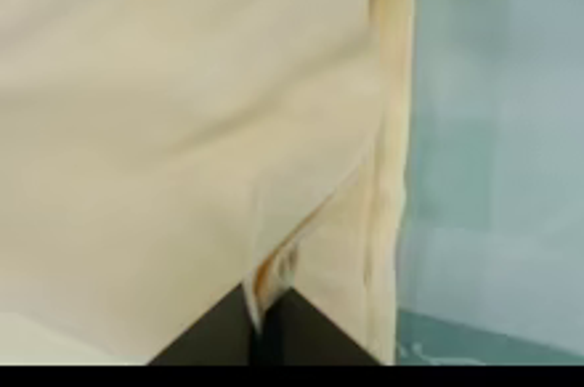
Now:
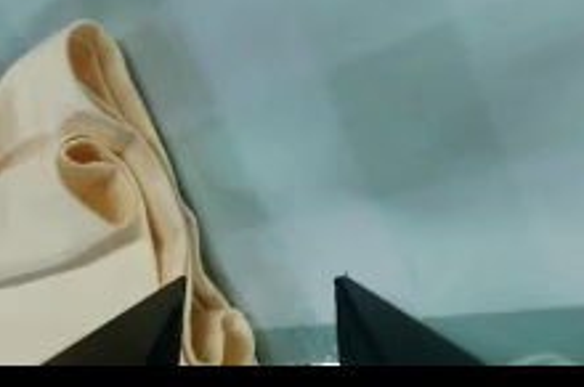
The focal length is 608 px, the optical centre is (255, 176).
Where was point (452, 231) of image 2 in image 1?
out of view
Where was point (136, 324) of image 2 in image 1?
on the gripper
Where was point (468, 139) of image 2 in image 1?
out of view
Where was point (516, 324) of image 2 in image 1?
out of view
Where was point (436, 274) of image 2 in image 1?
[561, 309]
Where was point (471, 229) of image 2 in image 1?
out of view
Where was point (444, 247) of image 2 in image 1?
out of view
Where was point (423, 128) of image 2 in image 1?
out of view
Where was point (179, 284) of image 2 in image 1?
on the gripper
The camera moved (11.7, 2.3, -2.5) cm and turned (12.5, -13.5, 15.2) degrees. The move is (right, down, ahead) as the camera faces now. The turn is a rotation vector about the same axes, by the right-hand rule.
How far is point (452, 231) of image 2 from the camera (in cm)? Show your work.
In image 1: out of view, so can't triangulate
Estimated depth ~ 19.8 cm
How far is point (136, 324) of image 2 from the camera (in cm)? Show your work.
In image 1: it moves with the camera, so can't triangulate
Estimated depth ~ 15.2 cm
